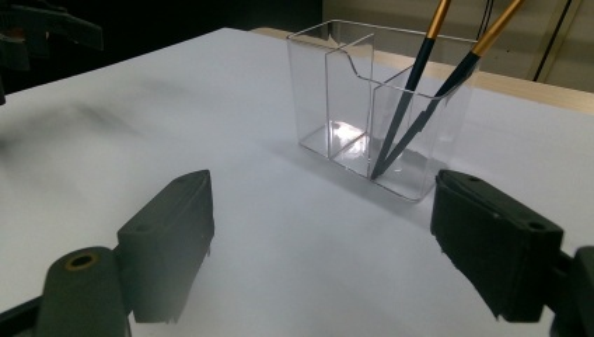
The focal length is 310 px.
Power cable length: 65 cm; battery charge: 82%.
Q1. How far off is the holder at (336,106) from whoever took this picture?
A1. roughly 9.0 inches

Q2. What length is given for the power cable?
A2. 65 cm

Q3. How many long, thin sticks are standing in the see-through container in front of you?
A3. There are two of them.

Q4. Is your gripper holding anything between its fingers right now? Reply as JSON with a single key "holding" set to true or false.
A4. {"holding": false}

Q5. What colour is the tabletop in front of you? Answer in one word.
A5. White

